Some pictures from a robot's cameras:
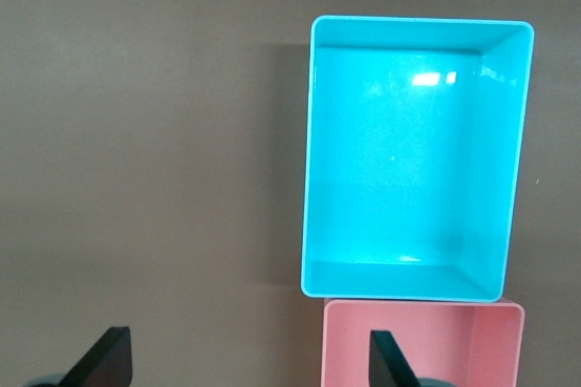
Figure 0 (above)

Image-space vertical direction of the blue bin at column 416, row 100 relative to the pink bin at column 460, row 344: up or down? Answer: up
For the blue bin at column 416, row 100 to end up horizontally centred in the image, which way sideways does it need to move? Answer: left
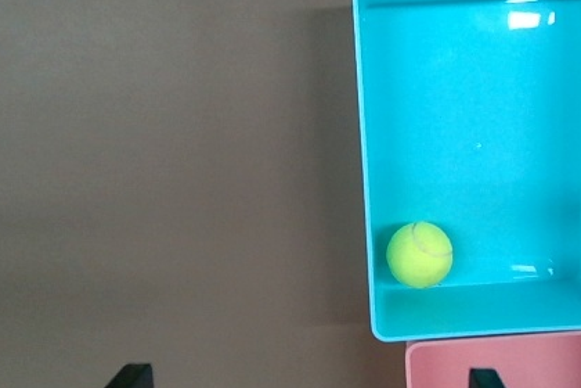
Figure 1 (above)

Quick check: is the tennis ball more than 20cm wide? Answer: no
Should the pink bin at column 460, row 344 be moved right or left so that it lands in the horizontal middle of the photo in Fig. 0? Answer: left
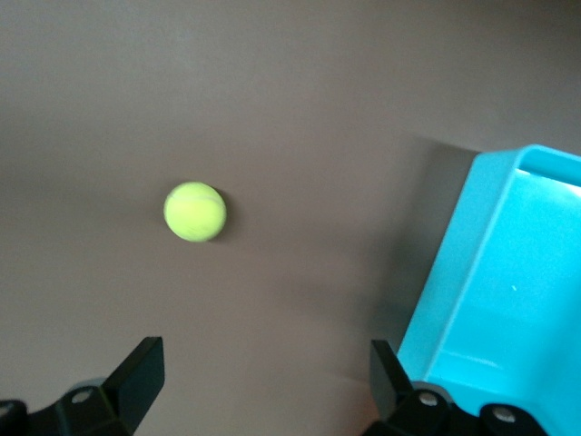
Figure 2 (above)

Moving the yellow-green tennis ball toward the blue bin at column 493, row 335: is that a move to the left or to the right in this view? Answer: right
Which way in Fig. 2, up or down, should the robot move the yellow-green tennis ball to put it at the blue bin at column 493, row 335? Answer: down
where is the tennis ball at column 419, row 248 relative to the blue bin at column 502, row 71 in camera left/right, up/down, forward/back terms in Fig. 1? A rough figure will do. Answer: 9cm to the left / 18cm down / 2cm back
